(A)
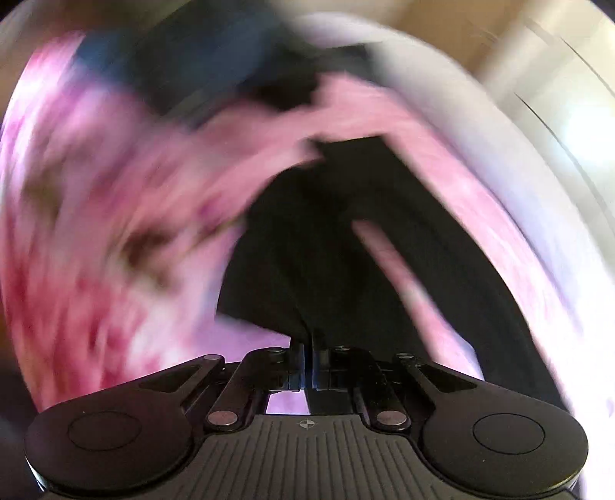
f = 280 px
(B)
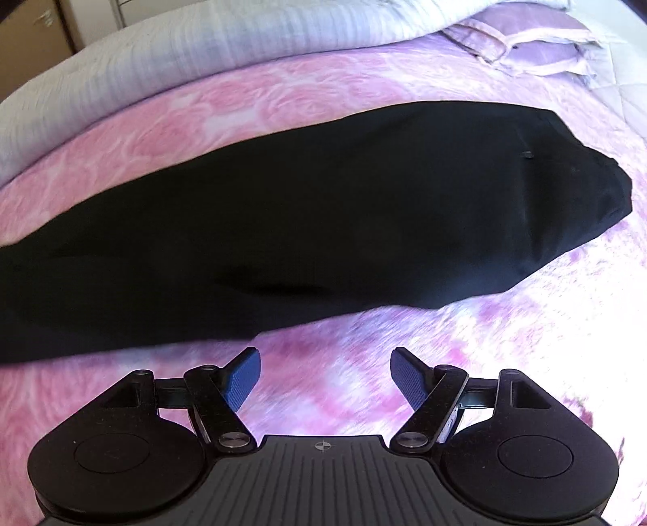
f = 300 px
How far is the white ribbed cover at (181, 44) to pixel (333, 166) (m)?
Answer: 0.403 metres
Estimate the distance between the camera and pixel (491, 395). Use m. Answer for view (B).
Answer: 0.079 metres
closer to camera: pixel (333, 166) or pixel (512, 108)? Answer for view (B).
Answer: Pixel (333, 166)
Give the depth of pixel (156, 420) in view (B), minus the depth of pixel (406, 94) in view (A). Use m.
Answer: -0.531 metres
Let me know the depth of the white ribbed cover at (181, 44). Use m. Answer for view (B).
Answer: 0.369 metres
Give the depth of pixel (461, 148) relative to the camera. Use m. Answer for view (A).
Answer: 0.572 metres
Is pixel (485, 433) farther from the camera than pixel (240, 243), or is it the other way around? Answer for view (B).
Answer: Pixel (240, 243)
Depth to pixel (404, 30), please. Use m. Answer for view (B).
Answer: 0.468 metres
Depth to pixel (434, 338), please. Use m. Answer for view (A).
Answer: 0.261 metres
